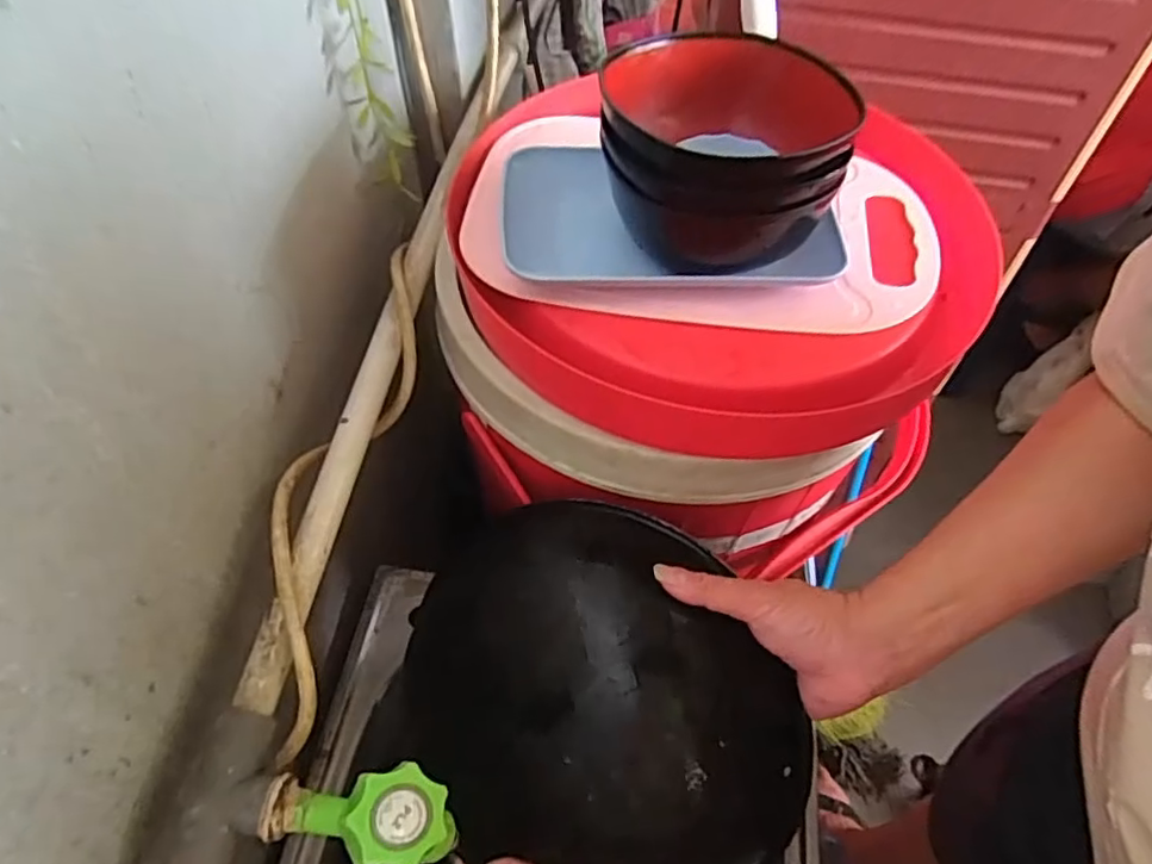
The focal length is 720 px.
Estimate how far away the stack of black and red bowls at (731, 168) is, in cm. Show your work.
Edge pixels: (601, 118), (865, 118)
Actual span ≈ 17.5 cm
Apparent span = 865 - 601 = 264 px
Distance from the camera = focal length * actual span / apparent span = 720 * 17.5 / 264 = 47.7 cm
